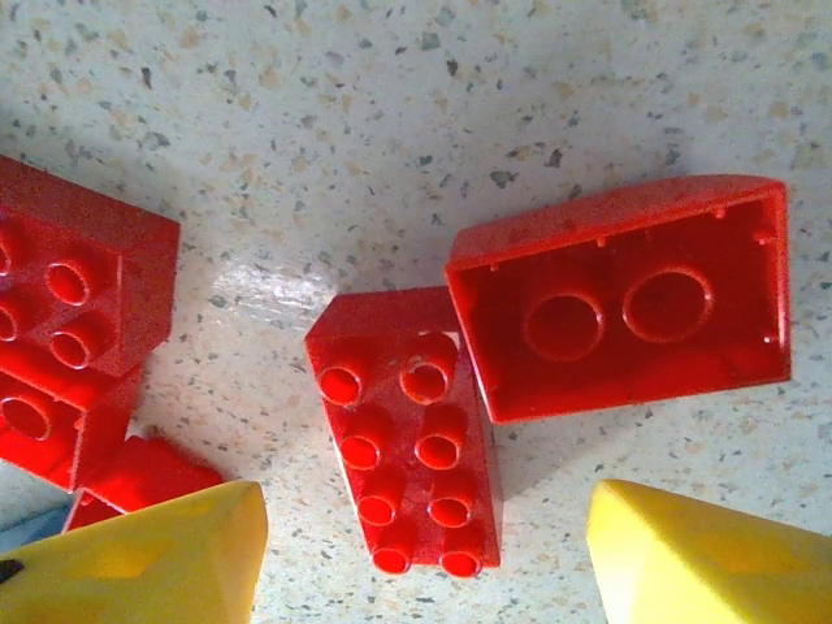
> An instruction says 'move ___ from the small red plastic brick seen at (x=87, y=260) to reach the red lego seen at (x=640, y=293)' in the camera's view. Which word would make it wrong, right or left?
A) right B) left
B
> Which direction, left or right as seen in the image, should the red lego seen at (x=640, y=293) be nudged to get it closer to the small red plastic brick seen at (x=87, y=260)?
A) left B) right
A
